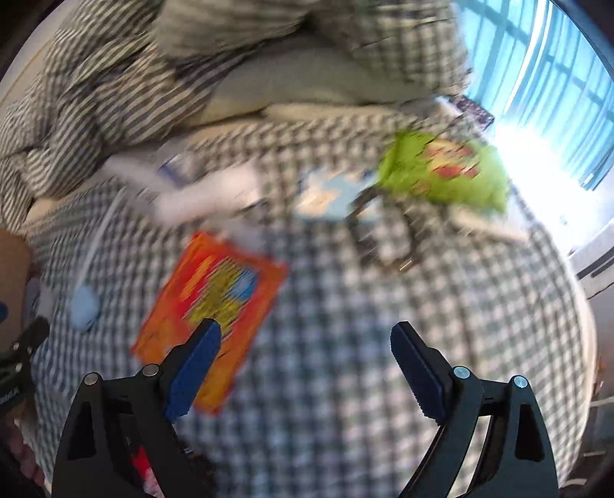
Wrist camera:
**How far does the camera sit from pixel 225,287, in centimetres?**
around 18.9 centimetres

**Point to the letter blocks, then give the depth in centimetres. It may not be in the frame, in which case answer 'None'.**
None

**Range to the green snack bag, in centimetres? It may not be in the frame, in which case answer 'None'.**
around 18.0 centimetres

